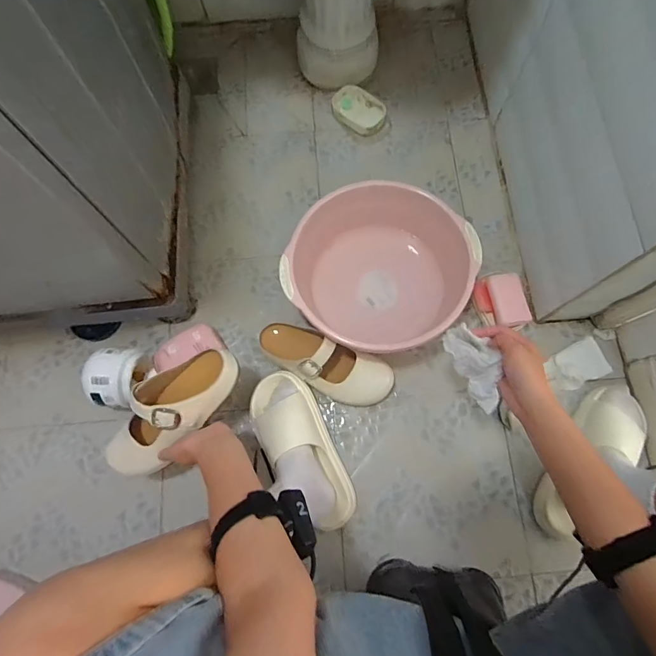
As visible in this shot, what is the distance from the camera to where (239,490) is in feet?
1.535

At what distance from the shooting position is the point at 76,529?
27.41 inches

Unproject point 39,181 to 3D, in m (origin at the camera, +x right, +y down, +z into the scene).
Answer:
(-0.283, -0.144, 0.411)

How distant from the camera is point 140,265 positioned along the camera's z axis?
615mm

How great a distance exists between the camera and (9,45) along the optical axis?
369 millimetres

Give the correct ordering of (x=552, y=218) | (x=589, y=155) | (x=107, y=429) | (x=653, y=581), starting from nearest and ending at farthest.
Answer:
(x=653, y=581) → (x=589, y=155) → (x=552, y=218) → (x=107, y=429)

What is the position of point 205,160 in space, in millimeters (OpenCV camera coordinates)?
(-265, -367, 891)

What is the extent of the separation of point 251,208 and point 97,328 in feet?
1.240

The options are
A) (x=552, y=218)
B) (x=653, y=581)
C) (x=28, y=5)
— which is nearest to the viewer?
(x=653, y=581)

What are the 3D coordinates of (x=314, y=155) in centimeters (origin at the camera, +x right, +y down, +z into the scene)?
(-2.8, -38.6, 89.9)

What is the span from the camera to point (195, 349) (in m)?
0.728

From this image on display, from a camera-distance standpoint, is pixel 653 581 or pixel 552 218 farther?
pixel 552 218

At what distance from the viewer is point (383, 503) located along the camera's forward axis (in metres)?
0.682

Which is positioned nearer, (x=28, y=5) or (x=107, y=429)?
(x=28, y=5)

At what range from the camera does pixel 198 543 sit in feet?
1.308

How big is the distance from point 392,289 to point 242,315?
296 millimetres

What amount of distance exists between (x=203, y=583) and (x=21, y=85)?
1.572 feet

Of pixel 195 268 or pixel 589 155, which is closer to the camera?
pixel 589 155

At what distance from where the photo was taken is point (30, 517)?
0.706 meters

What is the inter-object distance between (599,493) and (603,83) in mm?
516

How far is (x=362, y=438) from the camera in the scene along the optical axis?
71.9cm

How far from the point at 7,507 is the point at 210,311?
1.529ft

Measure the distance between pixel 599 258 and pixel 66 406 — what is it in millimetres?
924
